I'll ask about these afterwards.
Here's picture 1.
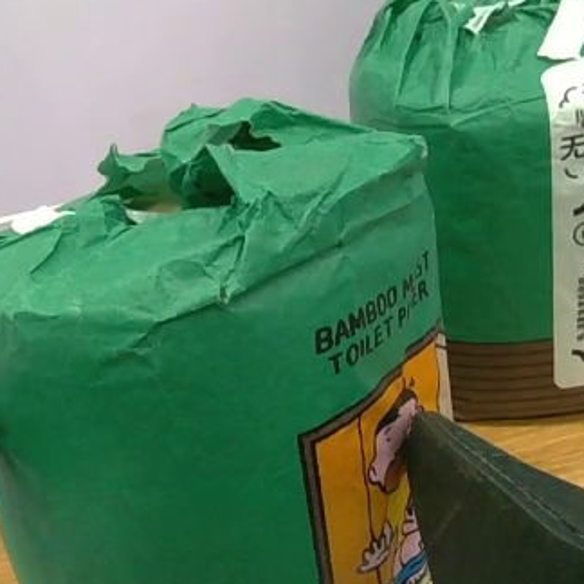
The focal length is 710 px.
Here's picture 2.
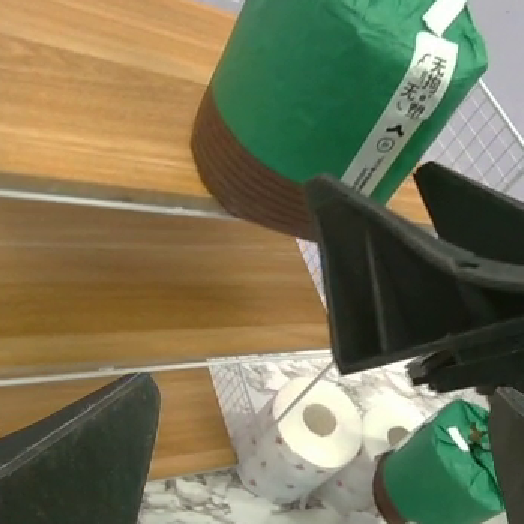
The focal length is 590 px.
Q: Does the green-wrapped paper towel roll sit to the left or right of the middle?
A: right
